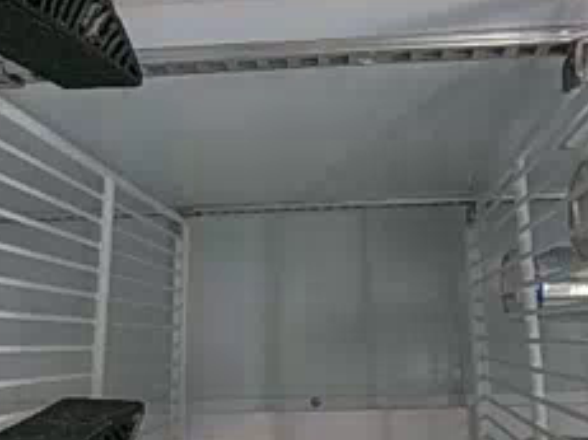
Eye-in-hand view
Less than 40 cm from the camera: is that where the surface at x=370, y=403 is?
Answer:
nope
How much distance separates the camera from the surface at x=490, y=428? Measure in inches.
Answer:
18.3 in
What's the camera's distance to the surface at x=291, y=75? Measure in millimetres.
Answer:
269 mm
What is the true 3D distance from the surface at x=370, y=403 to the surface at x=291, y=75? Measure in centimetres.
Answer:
35.1 cm
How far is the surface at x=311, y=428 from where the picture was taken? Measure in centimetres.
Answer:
50.0 cm
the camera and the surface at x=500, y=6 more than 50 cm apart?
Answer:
nope
